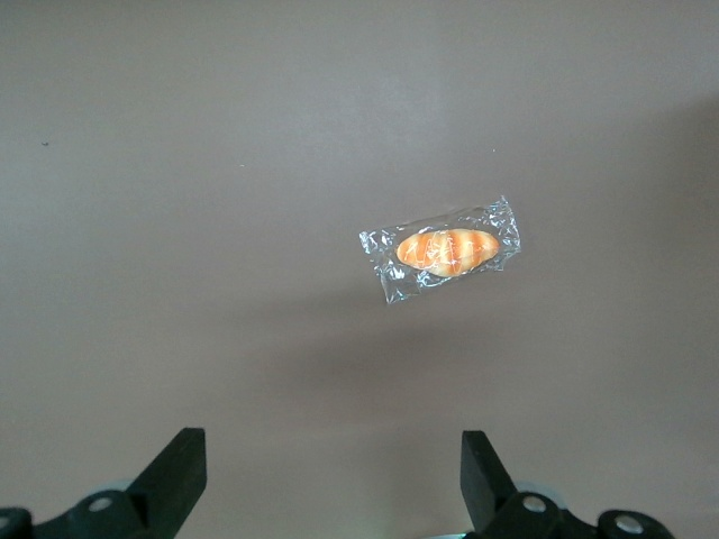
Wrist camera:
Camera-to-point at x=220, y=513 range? 25.4 inches.
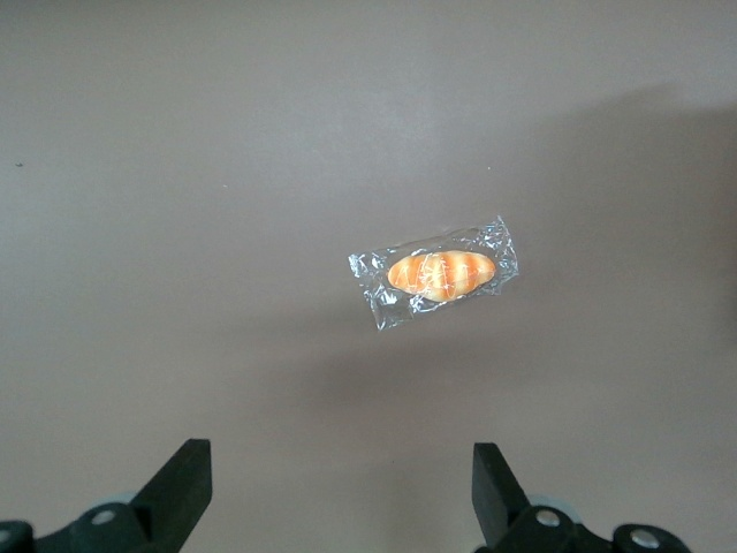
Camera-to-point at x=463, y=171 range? 21.8 inches.
